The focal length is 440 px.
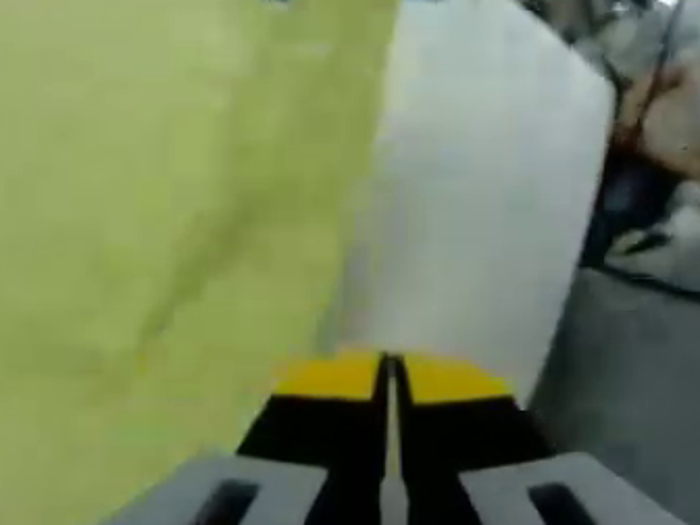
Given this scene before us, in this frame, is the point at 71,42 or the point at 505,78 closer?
the point at 71,42

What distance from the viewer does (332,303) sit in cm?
19.2

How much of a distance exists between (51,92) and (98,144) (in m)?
0.045

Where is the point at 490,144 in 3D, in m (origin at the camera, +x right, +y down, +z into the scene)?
(0.103, -0.084, 0.306)

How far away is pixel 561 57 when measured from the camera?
486mm

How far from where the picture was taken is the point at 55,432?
118mm

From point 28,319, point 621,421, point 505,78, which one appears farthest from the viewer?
point 505,78

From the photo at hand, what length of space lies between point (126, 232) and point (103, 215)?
1.3 centimetres

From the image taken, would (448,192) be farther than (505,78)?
No

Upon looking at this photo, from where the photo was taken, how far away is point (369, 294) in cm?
20.2

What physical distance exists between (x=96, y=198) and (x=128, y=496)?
11.7cm

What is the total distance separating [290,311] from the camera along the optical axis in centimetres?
18.0

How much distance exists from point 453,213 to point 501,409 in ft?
0.585

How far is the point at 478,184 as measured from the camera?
0.901ft

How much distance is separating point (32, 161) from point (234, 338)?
0.383 feet

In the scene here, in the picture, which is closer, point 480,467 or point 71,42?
point 480,467

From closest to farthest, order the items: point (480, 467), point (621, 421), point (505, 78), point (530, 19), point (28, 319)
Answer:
point (480, 467), point (28, 319), point (621, 421), point (505, 78), point (530, 19)

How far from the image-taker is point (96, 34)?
201 mm

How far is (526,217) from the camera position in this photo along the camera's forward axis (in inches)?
10.96

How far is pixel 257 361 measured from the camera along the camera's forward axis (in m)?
0.164

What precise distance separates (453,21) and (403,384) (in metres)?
0.414

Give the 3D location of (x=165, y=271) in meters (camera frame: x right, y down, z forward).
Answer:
(-0.072, 0.006, 0.165)

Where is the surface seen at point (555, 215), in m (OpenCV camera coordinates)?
(0.147, -0.029, 0.294)
